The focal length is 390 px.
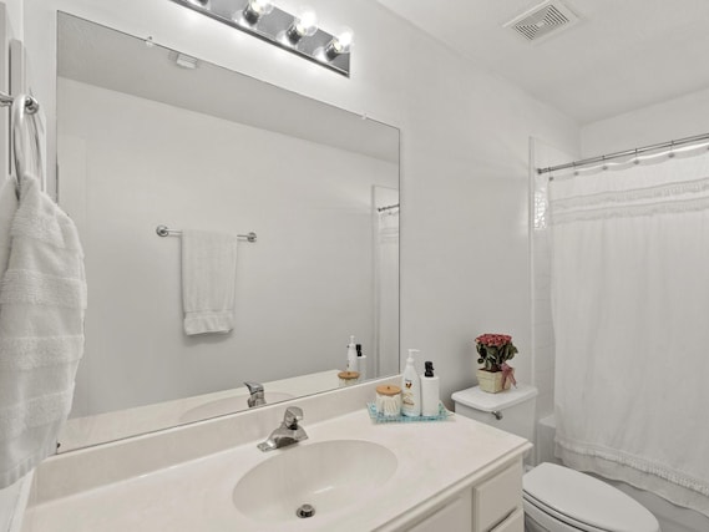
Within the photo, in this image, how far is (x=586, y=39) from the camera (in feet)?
5.84

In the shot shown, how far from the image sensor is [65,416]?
435 mm

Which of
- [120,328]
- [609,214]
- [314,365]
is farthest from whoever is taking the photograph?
[609,214]

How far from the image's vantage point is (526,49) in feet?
6.12

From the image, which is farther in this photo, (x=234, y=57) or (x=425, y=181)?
(x=425, y=181)

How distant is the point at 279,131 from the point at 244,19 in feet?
1.10

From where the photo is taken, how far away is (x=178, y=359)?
111 centimetres

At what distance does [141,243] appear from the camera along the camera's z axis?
1.05 m

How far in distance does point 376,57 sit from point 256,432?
56.2 inches

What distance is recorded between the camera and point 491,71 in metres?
2.06

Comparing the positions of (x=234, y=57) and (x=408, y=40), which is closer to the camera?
(x=234, y=57)

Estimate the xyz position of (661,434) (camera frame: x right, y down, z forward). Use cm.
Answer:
(146, 80, 185)

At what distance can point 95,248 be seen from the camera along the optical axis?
0.99 m

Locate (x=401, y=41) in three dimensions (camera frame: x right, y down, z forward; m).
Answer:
(0.20, -0.94, 1.63)

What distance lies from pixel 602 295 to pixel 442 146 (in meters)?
1.17

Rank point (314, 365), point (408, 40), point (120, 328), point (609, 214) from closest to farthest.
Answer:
point (120, 328), point (314, 365), point (408, 40), point (609, 214)

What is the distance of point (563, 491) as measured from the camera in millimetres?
1579

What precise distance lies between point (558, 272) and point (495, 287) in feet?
1.45

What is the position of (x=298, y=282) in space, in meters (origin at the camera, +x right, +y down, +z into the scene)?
(-0.19, 0.06, 1.35)

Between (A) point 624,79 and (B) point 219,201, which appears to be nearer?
(B) point 219,201

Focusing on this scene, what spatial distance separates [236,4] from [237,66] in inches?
7.0

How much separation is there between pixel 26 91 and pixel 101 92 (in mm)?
326

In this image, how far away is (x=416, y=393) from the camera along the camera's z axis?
135 centimetres
